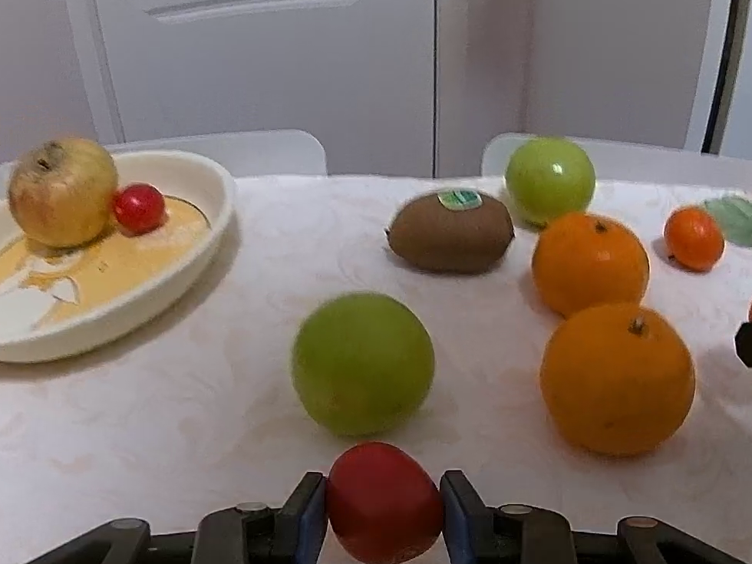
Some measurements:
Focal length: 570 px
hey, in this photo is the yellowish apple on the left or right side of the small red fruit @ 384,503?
left
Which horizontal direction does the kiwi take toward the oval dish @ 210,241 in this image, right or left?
left
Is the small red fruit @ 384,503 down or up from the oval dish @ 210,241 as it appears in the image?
down
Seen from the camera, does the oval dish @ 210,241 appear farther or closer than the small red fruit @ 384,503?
farther
